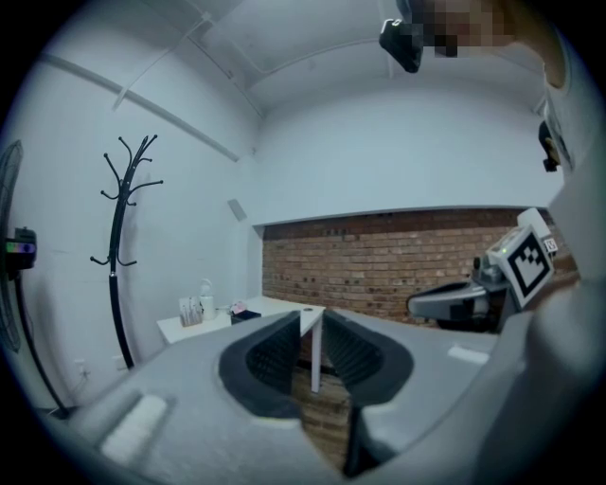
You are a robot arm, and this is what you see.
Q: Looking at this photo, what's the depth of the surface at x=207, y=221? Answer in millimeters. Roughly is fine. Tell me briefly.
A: The depth is 1043 millimeters.
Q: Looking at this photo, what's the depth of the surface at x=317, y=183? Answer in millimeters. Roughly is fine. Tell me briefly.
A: About 1095 millimeters.
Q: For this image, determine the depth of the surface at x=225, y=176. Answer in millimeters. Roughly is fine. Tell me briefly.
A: Approximately 1198 millimeters.
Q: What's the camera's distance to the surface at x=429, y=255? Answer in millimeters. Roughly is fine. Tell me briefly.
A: Roughly 834 millimeters from the viewpoint.
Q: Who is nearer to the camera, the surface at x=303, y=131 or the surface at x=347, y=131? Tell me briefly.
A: The surface at x=347, y=131 is the nearer one.
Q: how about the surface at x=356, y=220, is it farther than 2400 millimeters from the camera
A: no
